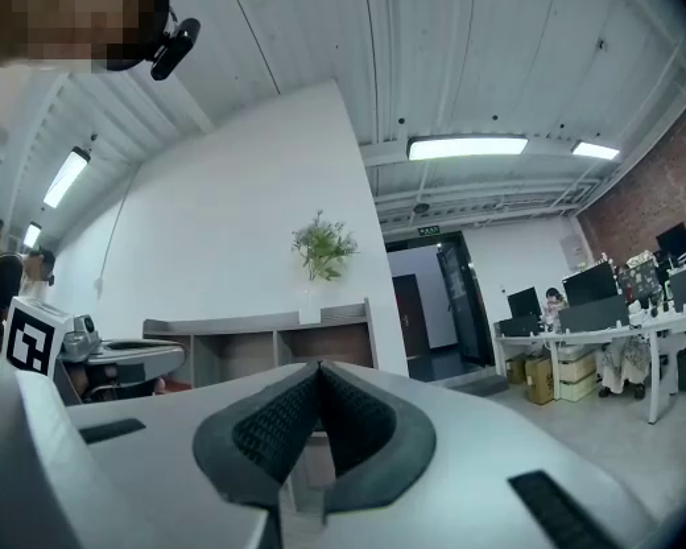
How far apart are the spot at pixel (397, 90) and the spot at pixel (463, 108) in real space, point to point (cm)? 69.6 centimetres
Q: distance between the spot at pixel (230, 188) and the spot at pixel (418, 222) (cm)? 288.1 centimetres
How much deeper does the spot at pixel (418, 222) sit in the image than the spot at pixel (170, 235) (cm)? 221.6 centimetres
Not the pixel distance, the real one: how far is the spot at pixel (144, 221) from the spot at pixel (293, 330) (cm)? 140.0 centimetres
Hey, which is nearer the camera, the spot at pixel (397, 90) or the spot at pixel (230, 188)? The spot at pixel (230, 188)
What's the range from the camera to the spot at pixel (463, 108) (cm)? 137.5 centimetres
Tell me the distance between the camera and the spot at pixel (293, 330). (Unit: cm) 56.2 centimetres
